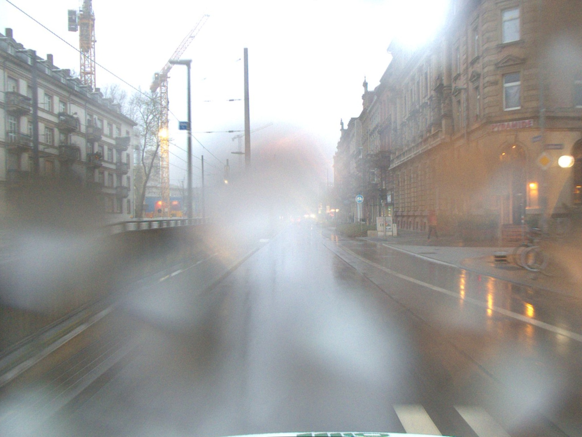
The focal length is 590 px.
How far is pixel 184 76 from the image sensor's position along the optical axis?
1424cm

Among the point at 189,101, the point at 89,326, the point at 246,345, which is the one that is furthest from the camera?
the point at 189,101

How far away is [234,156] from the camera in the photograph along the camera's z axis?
32.7 meters

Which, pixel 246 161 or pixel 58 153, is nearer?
pixel 246 161

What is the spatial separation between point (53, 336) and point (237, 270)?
34.6 ft

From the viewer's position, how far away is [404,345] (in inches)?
279

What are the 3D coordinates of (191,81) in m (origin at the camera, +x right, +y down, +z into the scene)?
(-2.39, -3.14, 14.19)

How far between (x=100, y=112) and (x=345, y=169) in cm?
4125

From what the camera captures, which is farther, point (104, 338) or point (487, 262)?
point (487, 262)

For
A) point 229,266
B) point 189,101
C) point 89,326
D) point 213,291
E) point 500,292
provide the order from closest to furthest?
point 89,326, point 213,291, point 189,101, point 229,266, point 500,292

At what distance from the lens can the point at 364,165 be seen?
4621cm

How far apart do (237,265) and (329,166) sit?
3022 centimetres

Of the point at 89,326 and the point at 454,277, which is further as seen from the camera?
the point at 454,277

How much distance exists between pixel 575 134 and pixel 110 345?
30.1m

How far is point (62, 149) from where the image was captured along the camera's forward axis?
62.3 meters

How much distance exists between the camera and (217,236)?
17.6 metres

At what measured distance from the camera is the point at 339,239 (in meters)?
46.1

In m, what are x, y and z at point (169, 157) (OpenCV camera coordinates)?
(-2.93, -1.40, 14.32)

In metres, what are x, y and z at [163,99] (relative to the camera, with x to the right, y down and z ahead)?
(-3.04, -2.70, 14.14)

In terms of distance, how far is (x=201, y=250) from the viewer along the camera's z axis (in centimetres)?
1447

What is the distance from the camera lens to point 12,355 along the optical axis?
4.95m

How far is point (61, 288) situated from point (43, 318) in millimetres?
472

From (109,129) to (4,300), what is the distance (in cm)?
7757
